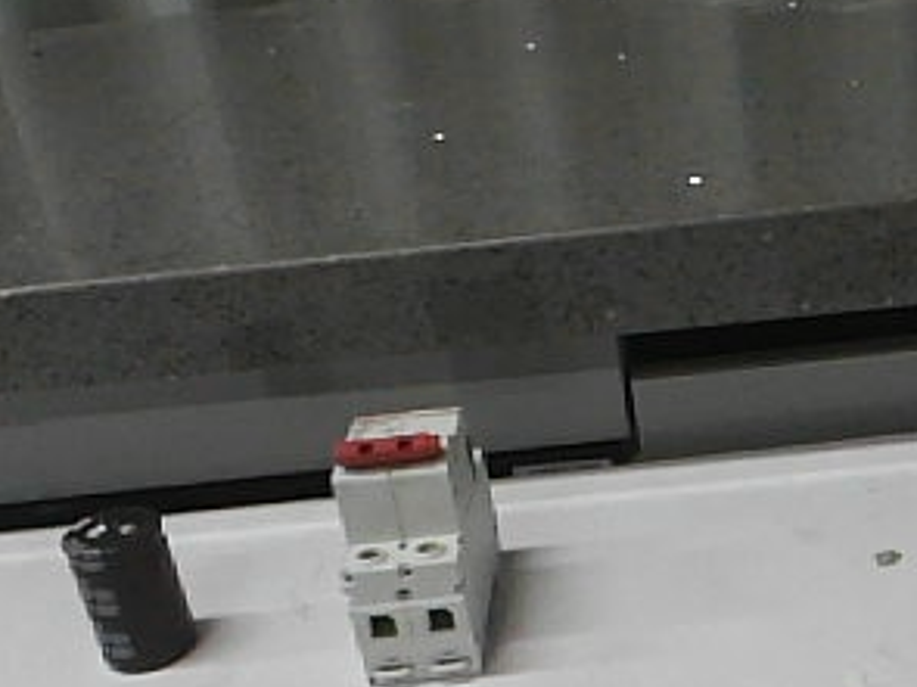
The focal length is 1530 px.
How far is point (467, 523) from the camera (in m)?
0.478
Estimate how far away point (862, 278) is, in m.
0.532
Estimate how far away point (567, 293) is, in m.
0.532
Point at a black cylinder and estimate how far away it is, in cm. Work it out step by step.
Pixel: (116, 551)
Edge pixels: (104, 512), (155, 665)
Span in the image = √((155 - 104)² + (665 - 512)²) = 161 px
Actual span ≈ 5.2 cm
Depth = focal length × actual span / span in the image = 1530 × 5.2 / 161 = 49.4 cm
